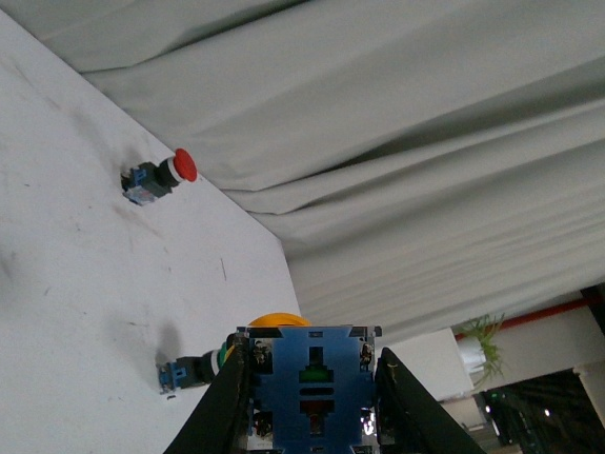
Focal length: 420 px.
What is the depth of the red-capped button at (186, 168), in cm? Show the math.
True size ≈ 3.4 cm
Edge pixels: (176, 152), (194, 179)
Size in pixels = √((194 - 176)² + (179 - 152)²) = 32 px
Depth = focal length × true size / size in pixels = 420 × 3.4 / 32 = 44.6 cm
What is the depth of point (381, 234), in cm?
103.0
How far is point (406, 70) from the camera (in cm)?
51.9
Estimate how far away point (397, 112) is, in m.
0.594
